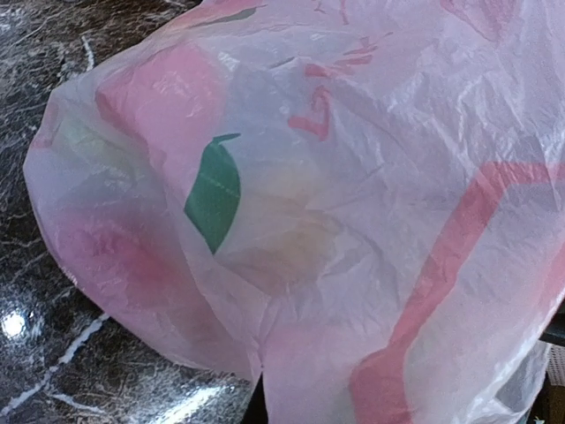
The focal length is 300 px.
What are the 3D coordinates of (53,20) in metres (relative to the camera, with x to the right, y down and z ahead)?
(-0.192, -0.166, 0.175)

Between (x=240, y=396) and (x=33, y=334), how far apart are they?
142mm

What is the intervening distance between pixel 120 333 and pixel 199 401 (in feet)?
0.222

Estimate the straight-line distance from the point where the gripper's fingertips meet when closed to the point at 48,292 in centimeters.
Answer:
14.8

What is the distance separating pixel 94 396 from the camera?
0.139 metres

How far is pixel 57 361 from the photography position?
5.29 inches

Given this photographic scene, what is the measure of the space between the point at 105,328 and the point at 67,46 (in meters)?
0.216

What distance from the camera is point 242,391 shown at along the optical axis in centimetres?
18.3

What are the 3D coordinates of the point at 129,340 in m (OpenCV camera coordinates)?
(-0.090, 0.078, 0.160)

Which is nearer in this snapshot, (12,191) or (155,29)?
(12,191)

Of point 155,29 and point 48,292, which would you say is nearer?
point 48,292

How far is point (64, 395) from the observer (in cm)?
13.0

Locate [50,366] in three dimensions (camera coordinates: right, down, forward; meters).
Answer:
(-0.135, 0.092, 0.131)

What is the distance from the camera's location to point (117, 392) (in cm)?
14.6

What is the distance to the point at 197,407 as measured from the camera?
16.6 cm

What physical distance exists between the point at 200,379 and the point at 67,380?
87 mm

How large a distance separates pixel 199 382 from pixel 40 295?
0.115 metres

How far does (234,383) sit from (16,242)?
0.170 meters

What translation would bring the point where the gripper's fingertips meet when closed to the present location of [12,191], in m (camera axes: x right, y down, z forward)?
(-0.171, -0.068, 0.051)

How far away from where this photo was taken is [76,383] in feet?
0.445

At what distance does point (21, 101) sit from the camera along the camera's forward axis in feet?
0.509

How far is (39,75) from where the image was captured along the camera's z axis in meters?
0.164
